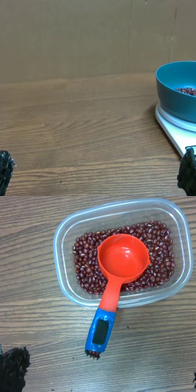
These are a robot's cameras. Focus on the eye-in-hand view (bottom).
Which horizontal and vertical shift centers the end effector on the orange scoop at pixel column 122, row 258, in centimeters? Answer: right by 0.9 cm / up by 1.4 cm
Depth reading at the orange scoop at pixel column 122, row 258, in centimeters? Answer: 24.0 cm
